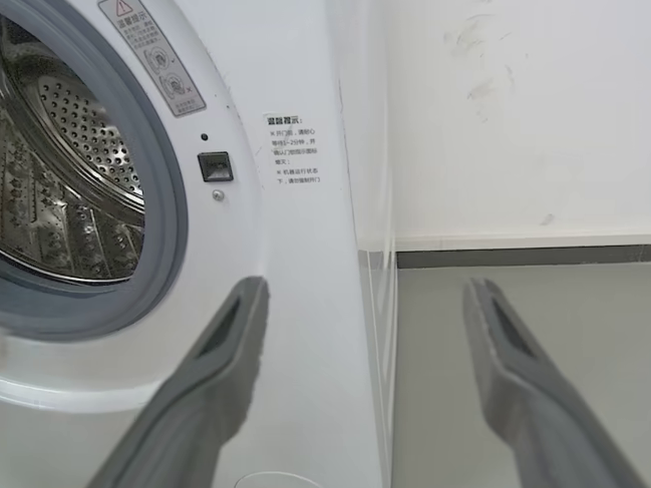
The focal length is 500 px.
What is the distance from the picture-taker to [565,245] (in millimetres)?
965

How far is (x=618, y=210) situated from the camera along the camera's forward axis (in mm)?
920

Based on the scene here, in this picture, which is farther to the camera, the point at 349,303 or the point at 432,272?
the point at 432,272

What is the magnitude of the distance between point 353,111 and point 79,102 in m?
0.593

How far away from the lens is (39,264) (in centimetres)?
57.4

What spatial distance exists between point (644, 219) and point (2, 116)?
1073 mm

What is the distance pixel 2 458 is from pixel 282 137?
553 millimetres

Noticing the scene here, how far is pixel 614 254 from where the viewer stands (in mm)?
962

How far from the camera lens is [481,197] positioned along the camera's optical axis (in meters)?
0.957

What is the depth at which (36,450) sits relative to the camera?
57.4 centimetres

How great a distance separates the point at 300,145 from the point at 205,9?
95 mm

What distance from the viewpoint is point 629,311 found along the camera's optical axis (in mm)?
858

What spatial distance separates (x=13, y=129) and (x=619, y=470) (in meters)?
0.766

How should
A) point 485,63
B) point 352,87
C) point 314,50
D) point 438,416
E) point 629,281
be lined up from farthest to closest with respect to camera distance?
point 629,281 > point 485,63 > point 438,416 > point 352,87 > point 314,50

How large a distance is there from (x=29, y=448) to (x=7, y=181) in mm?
317

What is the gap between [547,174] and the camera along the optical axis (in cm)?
91.0

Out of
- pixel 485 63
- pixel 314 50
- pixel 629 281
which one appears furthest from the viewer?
pixel 629 281

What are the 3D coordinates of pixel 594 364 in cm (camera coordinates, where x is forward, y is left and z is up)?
(76.5, -43.2, -19.3)

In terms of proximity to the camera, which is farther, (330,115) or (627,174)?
(627,174)

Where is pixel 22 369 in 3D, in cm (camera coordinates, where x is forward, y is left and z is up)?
(52.7, 31.6, -13.1)

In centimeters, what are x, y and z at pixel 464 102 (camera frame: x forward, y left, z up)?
(86.9, -24.4, 25.0)

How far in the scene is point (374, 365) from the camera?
0.454 meters
